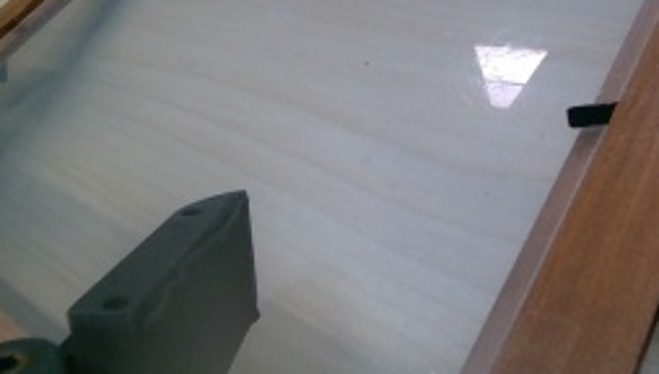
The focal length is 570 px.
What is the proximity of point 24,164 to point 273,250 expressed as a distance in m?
0.133

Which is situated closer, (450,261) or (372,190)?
(450,261)

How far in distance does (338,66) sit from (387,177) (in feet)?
0.153

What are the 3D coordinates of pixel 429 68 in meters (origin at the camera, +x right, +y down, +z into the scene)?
(0.029, -0.034, 0.161)

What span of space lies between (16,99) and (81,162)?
0.224 ft

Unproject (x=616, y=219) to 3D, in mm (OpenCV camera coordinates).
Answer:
(38, 4, 70)

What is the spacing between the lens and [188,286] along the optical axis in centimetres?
7.8

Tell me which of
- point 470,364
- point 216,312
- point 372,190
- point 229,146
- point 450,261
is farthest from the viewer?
point 229,146

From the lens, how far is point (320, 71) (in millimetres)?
182

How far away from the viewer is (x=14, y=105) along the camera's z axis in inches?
10.49

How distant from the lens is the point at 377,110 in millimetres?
163

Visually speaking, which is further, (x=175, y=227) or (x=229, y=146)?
(x=229, y=146)

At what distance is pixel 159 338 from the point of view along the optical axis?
7.1cm

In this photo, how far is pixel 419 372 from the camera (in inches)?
4.91

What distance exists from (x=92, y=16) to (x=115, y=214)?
0.113 meters

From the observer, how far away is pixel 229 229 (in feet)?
0.299

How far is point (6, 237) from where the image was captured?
0.223 m

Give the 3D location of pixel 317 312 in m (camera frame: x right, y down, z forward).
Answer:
(-0.002, 0.032, 0.145)

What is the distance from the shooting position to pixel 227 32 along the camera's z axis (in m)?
0.216

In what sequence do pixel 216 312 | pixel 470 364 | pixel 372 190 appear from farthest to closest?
pixel 372 190
pixel 470 364
pixel 216 312

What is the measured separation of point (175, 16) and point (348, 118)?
0.351 feet

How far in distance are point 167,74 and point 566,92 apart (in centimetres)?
14.9

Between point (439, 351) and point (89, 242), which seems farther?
point (89, 242)
